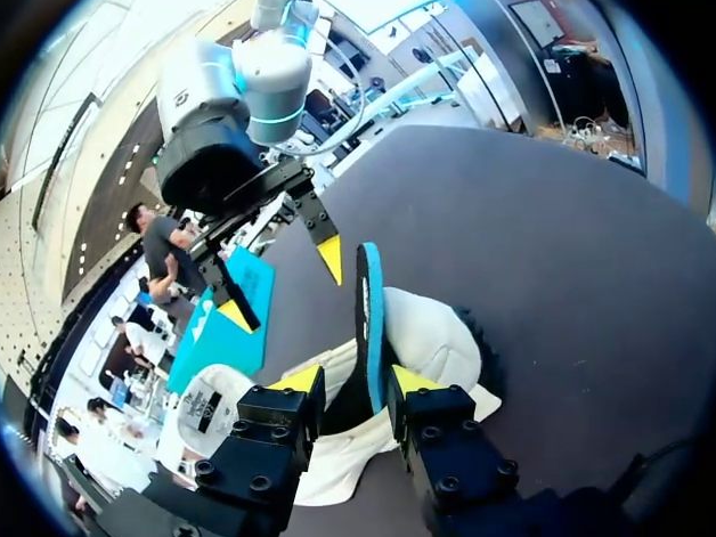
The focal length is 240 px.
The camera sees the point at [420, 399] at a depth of 8 centimeters.
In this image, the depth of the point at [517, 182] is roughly 26 centimeters.
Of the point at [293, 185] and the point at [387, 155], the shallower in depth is the point at [293, 185].
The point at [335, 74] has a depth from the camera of 412 centimeters.
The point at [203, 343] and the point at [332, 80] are 580 centimeters apart.
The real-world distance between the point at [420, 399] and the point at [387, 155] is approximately 70 centimeters.
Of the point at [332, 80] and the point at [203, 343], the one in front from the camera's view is the point at [203, 343].
